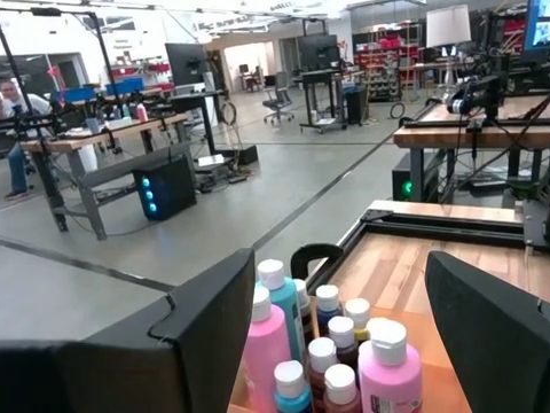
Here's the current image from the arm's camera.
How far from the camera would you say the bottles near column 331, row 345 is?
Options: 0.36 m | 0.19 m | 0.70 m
0.36 m
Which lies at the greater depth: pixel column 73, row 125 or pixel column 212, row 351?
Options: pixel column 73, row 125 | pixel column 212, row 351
pixel column 73, row 125
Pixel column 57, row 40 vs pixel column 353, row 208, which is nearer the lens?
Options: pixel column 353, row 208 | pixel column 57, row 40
pixel column 353, row 208
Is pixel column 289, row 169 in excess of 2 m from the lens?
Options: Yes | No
Yes
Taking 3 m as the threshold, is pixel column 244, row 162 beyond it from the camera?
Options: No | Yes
Yes
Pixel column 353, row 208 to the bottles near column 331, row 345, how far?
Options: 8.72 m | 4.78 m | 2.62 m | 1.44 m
2.62 m
